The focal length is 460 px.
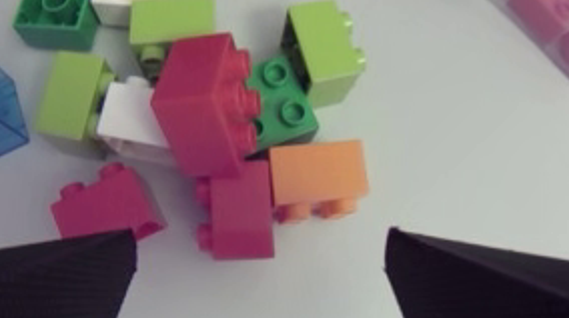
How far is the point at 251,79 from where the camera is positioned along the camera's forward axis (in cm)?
16.5

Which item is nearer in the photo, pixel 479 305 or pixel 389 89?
pixel 479 305

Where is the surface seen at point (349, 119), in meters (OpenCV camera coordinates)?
(0.027, -0.016, 0.187)

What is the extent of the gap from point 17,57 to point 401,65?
0.174 metres

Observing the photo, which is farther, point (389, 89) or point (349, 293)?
point (389, 89)

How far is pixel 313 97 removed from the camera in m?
0.169

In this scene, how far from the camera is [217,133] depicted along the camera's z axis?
127 mm

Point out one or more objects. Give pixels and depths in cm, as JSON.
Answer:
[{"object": "red brick", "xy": [205, 103], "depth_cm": 11.8}, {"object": "orange brick", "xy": [321, 173], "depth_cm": 14.8}]

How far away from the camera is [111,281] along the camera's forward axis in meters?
0.093

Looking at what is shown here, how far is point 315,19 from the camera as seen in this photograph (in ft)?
0.527

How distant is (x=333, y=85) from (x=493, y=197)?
8.9 cm

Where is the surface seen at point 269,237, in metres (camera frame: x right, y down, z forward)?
(-0.005, 0.024, 0.141)

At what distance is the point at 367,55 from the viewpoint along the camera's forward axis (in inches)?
7.66

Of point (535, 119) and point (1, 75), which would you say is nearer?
point (1, 75)

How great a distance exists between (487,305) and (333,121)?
0.415 ft

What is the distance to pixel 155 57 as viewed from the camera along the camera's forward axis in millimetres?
155

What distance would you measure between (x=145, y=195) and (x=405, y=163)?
10.4cm

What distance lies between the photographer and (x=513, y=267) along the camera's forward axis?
0.064 metres
